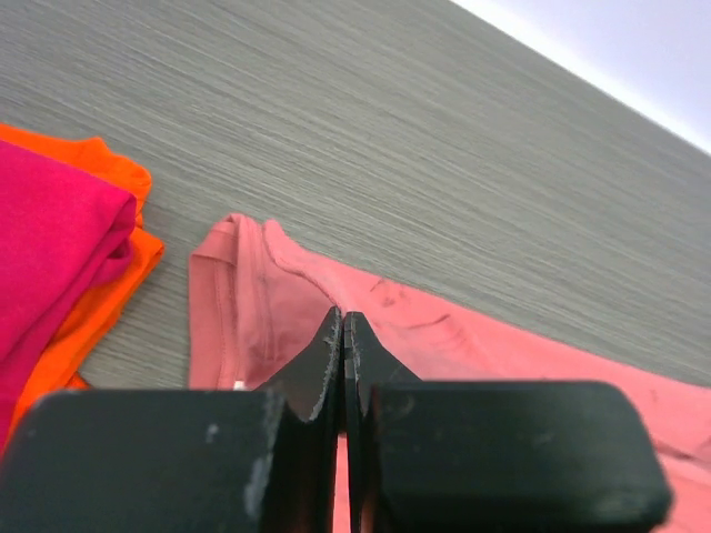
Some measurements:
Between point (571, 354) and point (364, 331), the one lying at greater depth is point (571, 354).
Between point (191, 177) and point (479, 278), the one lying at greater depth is point (479, 278).
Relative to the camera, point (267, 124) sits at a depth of 33 cm.
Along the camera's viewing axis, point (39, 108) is 28 cm out.
